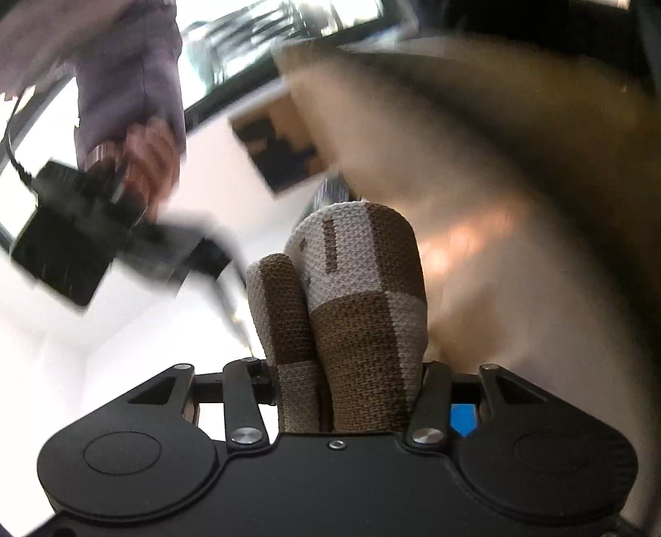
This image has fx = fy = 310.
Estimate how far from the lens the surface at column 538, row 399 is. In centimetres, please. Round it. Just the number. 7
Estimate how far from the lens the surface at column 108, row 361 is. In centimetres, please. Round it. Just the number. 122
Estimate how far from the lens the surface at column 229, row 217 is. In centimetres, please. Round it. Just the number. 119
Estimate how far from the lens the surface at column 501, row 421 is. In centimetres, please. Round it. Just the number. 6
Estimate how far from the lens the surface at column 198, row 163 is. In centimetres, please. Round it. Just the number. 100
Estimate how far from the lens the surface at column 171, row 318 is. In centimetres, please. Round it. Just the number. 119
